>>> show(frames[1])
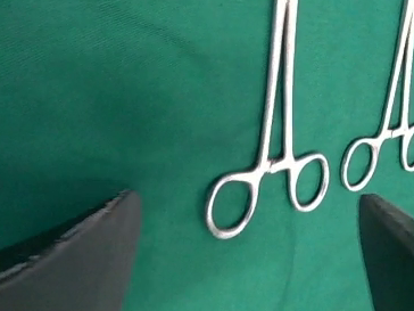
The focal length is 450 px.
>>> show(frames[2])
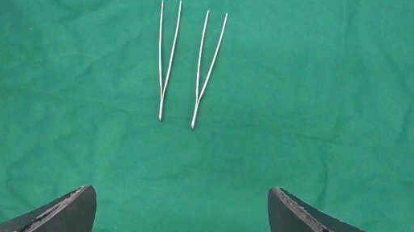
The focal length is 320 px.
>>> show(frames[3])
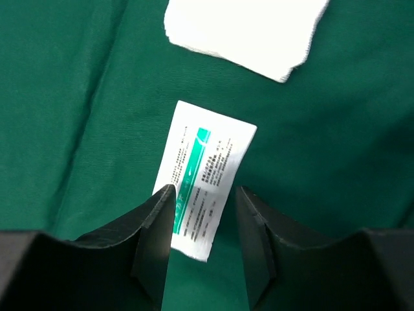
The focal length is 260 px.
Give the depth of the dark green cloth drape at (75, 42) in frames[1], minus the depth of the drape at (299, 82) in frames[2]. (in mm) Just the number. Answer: -203
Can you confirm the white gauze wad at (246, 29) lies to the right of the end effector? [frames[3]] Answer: yes
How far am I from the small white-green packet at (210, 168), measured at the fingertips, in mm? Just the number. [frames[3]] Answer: 13
